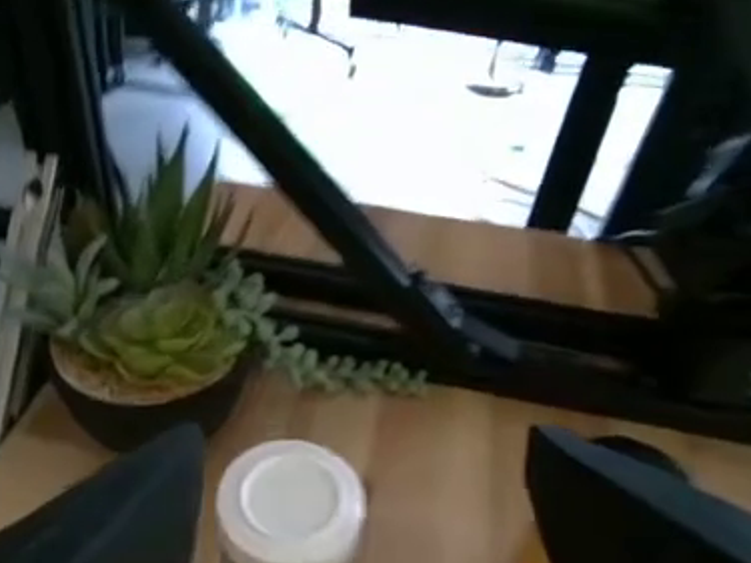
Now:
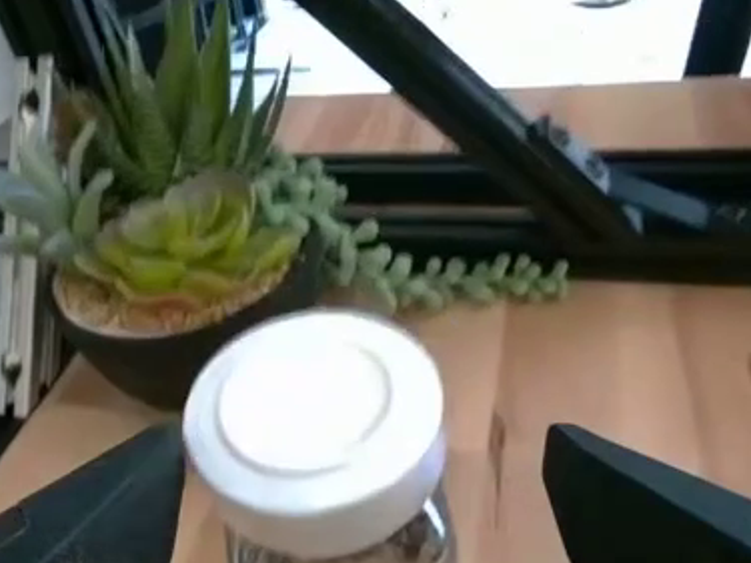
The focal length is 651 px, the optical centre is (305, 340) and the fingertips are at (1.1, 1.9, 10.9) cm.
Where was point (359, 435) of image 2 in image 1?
[319, 523]
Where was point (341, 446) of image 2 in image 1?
[308, 528]
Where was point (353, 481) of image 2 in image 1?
[305, 548]
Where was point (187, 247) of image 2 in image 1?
[171, 345]
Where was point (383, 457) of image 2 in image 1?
[331, 538]
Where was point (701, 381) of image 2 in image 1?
[501, 469]
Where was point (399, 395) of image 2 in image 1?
[342, 502]
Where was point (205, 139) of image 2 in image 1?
[184, 258]
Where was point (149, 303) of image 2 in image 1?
[140, 384]
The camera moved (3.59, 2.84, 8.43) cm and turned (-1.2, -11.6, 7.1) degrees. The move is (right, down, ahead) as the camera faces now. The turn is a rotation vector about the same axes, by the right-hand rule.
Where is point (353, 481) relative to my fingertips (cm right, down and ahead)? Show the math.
Same point in image 1: (305, 548)
Lens distortion: small
Without the rotation = (305, 548) rotated by (1.2, 11.6, -7.1) degrees = (464, 528)
Parallax in x = 464 - 353 = 111 px
Pixels from centre = 464 - 305 = 159 px
Depth = (focal length × move right - pixels from centre × move ahead) / parallax = (651 × 3.59 - 159 × 8.43) / 111 = (2337.09 - 1340.37) / 111 = 996.72 / 111 = 9.0 cm
Right of the camera = (x - centre x) × depth / focal length = (353 - 305) × 9.0 / 651 = 0.7 cm
Down from the camera = (y - centre y) × depth / focal length = (481 - 340) × 9.0 / 651 = 1.9 cm
From the fingertips = (right, down, depth) - fingertips = (0.7, 1.9, 9.0) - (1.1, 1.9, 10.9) = (-0.4, 0.0, -1.9) cm
Between the fingers? yes
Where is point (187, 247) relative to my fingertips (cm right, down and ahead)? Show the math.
Same point in image 1: (171, 345)
Lens distortion: small
Without the rotation = (171, 345) rotated by (1.2, 11.6, -7.1) degrees = (305, 340)
Parallax in x = 305 - 187 = 118 px
Pixels from centre = 305 - 305 = 0 px
Depth = (focal length × move right - pixels from centre × move ahead) / parallax = (651 × 3.59 - 0 × 8.43) / 118 = (2337.09 - 0) / 118 = 2337.09 / 118 = 19.8 cm
Right of the camera = (x - centre x) × depth / focal length = (187 - 305) × 19.8 / 651 = -3.6 cm
Down from the camera = (y - centre y) × depth / focal length = (247 - 340) × 19.8 / 651 = -2.8 cm
From the fingertips = (right, down, depth) - fingertips = (-3.6, -2.8, 19.8) - (1.1, 1.9, 10.9) = (-4.7, -4.7, 8.9) cm
Between the fingers? no
